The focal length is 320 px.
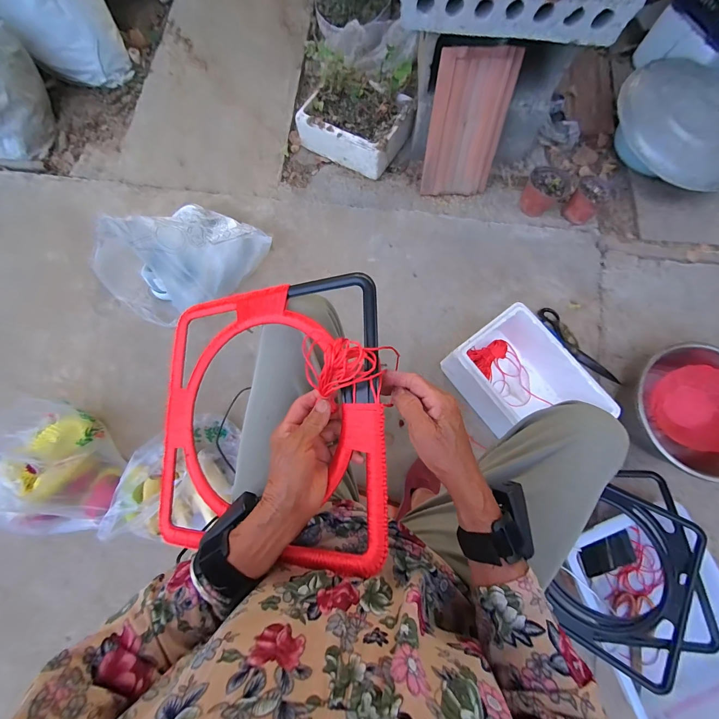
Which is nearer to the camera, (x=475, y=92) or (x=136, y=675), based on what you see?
(x=136, y=675)

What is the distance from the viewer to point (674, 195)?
3.651ft

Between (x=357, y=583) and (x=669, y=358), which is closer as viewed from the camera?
(x=357, y=583)

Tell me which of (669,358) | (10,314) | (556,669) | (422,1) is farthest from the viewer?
(10,314)

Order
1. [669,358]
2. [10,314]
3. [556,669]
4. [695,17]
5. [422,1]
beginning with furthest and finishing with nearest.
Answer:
[695,17]
[10,314]
[669,358]
[422,1]
[556,669]

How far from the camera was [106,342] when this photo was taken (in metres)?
0.91

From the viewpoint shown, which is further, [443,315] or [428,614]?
[443,315]

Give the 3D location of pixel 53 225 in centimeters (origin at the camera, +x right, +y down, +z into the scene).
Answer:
(-95.3, -41.8, 99.9)

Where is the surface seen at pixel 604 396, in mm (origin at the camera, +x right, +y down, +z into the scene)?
(554, 84, 725)

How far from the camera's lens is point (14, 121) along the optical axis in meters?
1.02

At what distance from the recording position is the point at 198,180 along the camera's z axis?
1.05 metres

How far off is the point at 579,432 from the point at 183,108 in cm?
146.9

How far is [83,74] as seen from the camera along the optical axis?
1098mm

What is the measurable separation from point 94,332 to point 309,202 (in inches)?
29.12

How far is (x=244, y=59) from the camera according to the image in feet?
3.81

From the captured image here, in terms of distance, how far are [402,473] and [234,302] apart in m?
0.58

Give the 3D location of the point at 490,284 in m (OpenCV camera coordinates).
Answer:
(0.380, -0.217, 0.930)

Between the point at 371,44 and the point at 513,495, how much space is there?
1457mm

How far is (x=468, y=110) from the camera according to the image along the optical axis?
874 mm

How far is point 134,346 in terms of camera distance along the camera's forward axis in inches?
35.96

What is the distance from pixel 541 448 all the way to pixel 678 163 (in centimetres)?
115.3

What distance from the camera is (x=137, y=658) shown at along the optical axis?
262 millimetres

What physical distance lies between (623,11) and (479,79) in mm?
290
